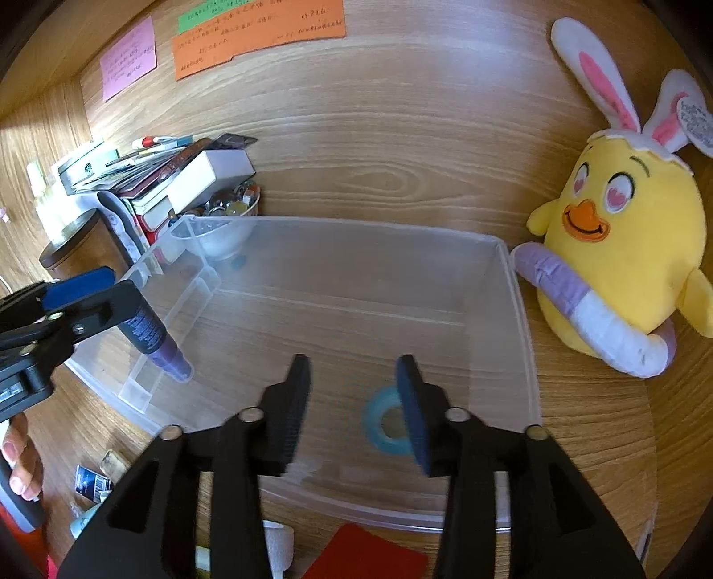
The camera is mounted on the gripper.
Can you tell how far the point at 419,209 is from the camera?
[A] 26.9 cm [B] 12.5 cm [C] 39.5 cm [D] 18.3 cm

[A]

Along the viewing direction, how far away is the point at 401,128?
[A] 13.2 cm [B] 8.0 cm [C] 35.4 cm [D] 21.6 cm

[D]

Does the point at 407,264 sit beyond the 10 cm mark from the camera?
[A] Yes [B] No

[A]

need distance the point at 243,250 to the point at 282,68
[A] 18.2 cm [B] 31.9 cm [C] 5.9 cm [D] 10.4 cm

[A]

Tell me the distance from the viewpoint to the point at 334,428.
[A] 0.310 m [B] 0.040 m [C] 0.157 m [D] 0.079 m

[C]

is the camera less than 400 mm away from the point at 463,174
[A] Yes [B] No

[A]

